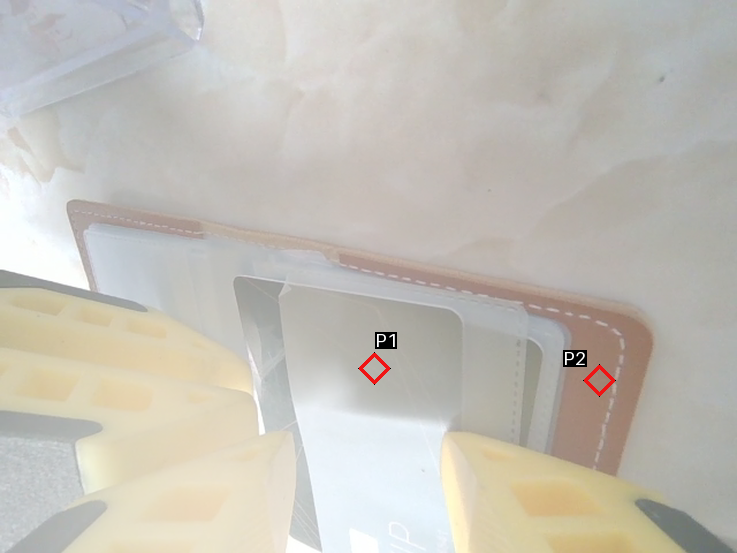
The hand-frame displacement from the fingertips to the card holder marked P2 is 4 cm to the right, 2 cm up and 1 cm back.
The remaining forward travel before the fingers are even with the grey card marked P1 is 1 cm.
